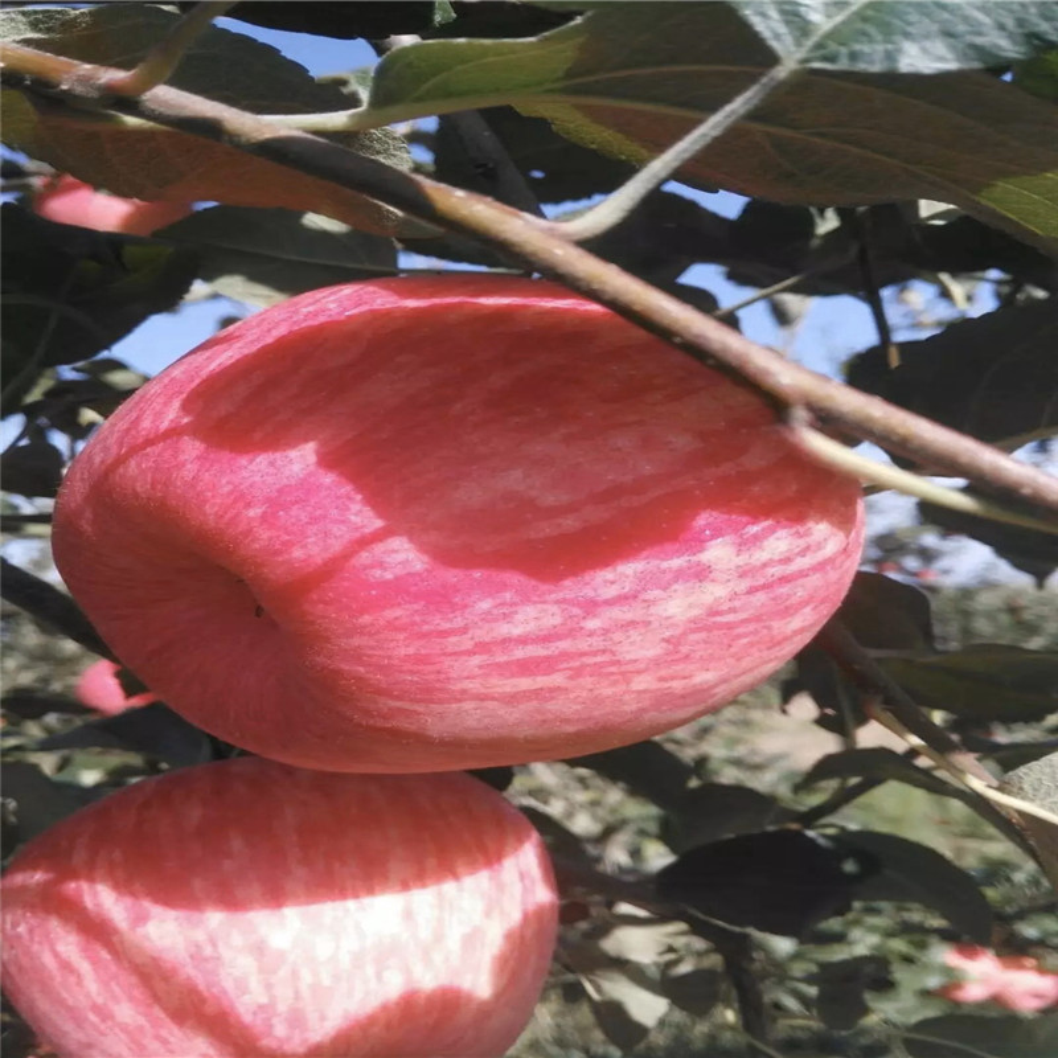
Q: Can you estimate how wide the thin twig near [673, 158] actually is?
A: 0.2 centimeters.
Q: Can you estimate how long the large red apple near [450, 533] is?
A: 8.4 centimeters.
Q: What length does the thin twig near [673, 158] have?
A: 2.8 centimeters.
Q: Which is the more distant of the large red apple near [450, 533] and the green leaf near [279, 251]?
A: The green leaf.
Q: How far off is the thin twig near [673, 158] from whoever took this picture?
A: 18.9 centimeters.
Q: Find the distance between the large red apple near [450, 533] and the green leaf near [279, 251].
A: 11.4 centimeters.
